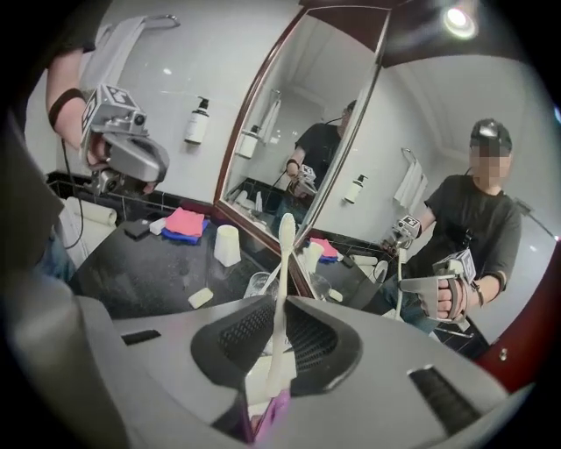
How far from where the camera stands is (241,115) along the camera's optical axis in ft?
1.260

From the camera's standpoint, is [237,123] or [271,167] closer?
[237,123]

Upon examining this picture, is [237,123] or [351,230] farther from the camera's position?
[351,230]

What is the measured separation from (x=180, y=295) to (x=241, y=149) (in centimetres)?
60.2

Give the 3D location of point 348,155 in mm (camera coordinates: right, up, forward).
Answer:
(335, 362, 579)

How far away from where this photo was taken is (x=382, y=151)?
24.19 inches

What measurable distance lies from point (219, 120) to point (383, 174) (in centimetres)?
94.4

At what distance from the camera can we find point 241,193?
1.403m

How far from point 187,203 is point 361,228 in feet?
3.563

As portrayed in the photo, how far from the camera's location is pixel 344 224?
821 millimetres

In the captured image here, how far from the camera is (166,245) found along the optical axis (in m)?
0.352

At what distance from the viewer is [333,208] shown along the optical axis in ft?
2.373

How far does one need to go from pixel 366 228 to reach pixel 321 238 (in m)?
0.414

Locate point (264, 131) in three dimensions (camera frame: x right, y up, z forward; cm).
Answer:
(-14.2, 75.5, 91.0)

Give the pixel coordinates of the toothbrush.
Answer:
(283, 262)

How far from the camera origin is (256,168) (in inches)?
58.74

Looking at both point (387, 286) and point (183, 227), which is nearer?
point (183, 227)

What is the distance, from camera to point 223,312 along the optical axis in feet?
0.225
